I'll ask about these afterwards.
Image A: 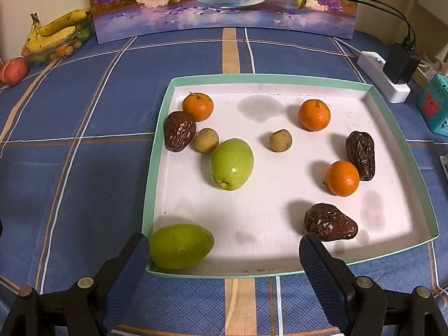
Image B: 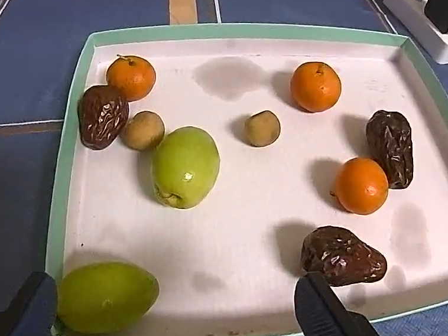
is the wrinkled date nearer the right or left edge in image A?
Right
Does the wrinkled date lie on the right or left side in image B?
Left
